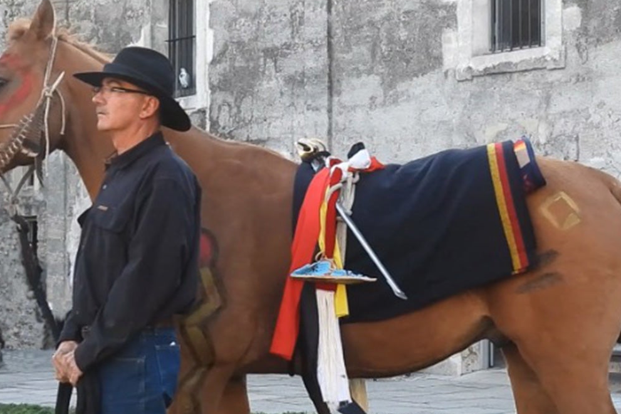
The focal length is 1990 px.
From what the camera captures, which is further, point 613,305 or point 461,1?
point 461,1

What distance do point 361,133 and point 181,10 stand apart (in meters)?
5.11

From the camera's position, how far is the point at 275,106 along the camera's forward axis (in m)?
22.9

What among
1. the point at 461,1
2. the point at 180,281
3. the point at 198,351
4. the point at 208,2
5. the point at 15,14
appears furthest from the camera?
the point at 15,14

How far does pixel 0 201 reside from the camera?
2935 centimetres

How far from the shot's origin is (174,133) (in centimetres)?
798

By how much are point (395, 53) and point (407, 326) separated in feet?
43.7

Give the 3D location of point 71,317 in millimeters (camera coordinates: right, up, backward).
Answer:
(-719, -332, -5970)

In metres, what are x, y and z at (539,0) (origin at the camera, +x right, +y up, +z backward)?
(2.21, 1.99, -19.19)

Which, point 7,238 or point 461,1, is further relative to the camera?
point 7,238

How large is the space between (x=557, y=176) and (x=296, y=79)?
1482 cm

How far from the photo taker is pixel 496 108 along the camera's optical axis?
19.6 meters

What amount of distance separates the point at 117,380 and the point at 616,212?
275 cm

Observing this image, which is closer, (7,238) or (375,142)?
(375,142)

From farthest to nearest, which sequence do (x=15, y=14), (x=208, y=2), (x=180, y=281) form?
(x=15, y=14) > (x=208, y=2) > (x=180, y=281)

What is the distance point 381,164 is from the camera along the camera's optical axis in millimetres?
8295

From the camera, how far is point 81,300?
5.85 m

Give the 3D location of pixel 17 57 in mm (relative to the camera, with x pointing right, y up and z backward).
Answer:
(-1175, 600, -7970)

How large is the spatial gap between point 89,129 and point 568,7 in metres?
11.3

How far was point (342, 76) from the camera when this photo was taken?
21.8 meters

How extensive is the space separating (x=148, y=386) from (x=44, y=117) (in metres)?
2.28

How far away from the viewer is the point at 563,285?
7.53 metres

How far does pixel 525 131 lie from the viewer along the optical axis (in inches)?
755
